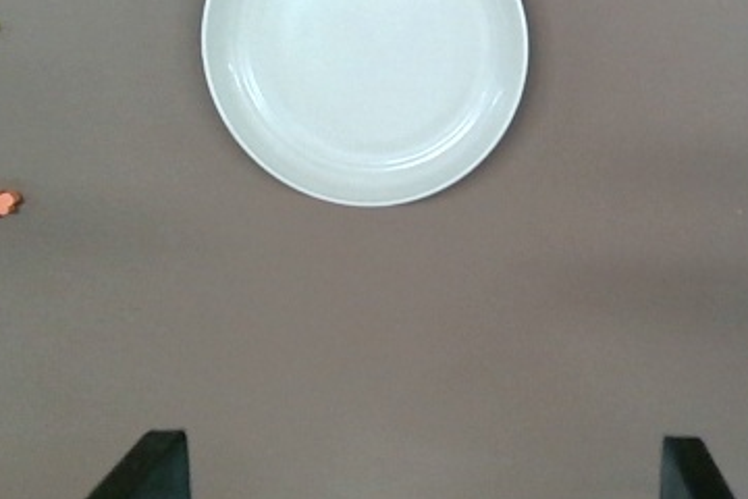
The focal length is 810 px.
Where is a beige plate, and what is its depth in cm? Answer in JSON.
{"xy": [364, 44], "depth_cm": 50.8}
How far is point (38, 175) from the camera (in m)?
0.535
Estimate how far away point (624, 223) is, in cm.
54.5
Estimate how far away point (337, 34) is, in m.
0.506
